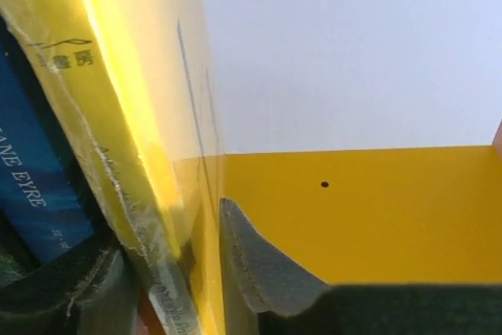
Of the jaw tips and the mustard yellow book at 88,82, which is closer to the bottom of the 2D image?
The jaw tips are nearer the bottom of the 2D image than the mustard yellow book at 88,82.

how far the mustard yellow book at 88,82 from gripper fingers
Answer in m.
Looks like 0.079 m.

